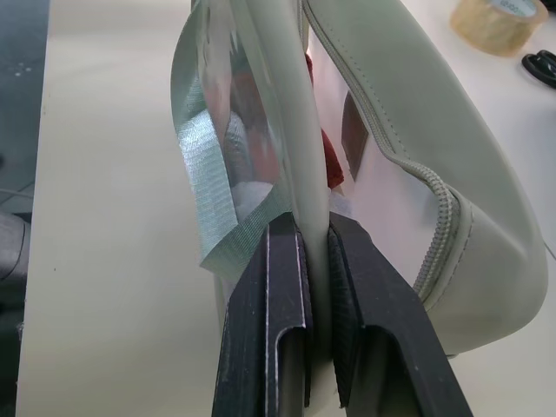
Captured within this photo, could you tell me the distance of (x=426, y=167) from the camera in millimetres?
105

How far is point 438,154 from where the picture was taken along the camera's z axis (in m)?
0.109

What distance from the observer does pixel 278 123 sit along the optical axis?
89 mm

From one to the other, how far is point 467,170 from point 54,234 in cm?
24.7

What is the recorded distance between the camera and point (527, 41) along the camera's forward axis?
1.644ft

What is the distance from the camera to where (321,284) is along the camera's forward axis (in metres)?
0.075

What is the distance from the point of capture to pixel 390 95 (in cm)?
12.0

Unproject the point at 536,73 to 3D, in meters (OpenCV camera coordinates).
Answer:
(0.343, -0.176, 0.443)

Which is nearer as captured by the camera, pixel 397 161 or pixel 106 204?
pixel 397 161

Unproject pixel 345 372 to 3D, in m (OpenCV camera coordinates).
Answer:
(0.014, 0.032, 0.066)

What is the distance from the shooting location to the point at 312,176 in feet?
0.270

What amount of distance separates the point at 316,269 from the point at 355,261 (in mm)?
12

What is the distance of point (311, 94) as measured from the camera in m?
0.089

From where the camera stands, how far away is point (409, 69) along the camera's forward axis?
4.86 inches

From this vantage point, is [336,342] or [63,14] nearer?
[336,342]

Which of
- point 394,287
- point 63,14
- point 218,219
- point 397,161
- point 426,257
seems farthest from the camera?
point 63,14

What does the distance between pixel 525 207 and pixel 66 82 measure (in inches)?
13.94

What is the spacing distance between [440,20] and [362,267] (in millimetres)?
566

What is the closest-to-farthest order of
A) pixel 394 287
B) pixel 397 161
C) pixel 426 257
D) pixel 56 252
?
pixel 394 287
pixel 426 257
pixel 397 161
pixel 56 252

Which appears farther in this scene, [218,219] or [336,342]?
[218,219]

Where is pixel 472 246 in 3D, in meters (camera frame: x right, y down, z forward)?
(0.048, 0.009, 0.082)

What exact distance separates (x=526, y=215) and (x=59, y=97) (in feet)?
1.128

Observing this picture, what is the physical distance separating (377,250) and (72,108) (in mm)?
313
